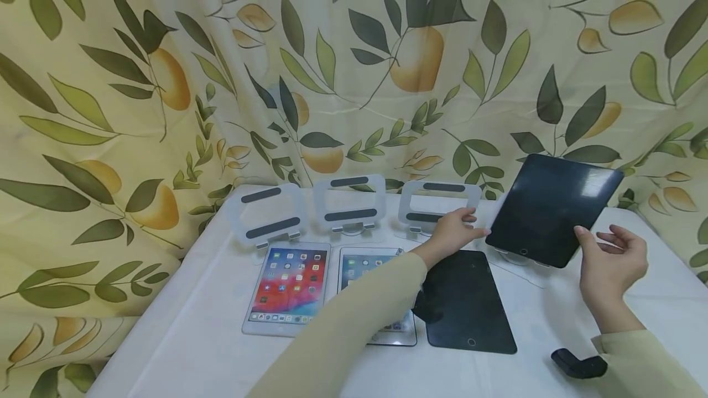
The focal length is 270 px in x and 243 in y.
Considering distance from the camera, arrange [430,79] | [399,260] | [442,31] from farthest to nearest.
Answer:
1. [430,79]
2. [442,31]
3. [399,260]

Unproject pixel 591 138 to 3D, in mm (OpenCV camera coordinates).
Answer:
(483, -131, 515)

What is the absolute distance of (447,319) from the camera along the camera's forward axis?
44.6 cm

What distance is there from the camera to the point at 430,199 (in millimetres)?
686

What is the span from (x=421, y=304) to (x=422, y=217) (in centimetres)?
23.2

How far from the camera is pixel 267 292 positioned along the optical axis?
0.495 metres

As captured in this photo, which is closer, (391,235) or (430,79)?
(430,79)

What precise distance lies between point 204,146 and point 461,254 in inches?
23.89

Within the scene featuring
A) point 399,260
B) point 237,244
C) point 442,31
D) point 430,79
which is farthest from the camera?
point 237,244

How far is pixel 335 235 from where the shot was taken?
0.599 meters

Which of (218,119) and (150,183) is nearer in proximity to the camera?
(150,183)

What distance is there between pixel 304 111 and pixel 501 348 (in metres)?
0.586

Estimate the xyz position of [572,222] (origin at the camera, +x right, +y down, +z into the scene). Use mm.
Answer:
(387, 43, 448)

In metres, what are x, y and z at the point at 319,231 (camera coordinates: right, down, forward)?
(-0.051, 0.080, 0.598)

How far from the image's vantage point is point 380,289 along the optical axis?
0.345m

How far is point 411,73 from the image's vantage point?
0.474 m

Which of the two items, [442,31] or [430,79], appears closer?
[442,31]

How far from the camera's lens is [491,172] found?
1.999 feet

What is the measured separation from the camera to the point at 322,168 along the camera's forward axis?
26.34 inches

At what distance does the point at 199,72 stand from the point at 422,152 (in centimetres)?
50.4

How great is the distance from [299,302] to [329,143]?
0.373 m

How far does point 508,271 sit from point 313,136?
19.98 inches

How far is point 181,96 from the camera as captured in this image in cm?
51.3
